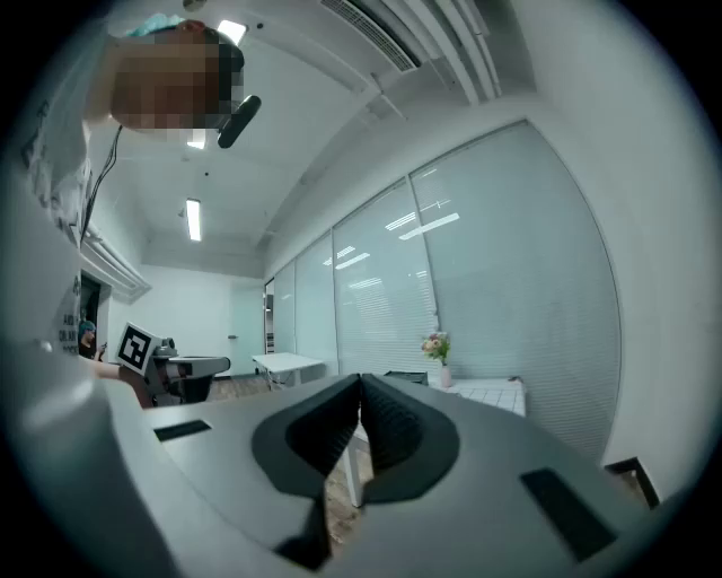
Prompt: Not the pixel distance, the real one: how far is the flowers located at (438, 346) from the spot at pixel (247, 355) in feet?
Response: Approximately 14.4ft.

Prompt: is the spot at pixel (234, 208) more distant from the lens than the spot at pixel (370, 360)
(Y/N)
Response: Y.

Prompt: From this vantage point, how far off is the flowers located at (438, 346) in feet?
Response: Approximately 2.6ft.

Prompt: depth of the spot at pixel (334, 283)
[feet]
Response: Approximately 6.3ft.

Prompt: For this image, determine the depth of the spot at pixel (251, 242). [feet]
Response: Approximately 13.1ft.

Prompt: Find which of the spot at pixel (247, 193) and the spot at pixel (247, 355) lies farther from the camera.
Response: The spot at pixel (247, 355).

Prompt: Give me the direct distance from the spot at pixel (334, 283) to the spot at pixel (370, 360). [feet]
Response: Approximately 3.0ft.

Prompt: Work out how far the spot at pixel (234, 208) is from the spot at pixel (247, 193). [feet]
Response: Approximately 1.8ft.

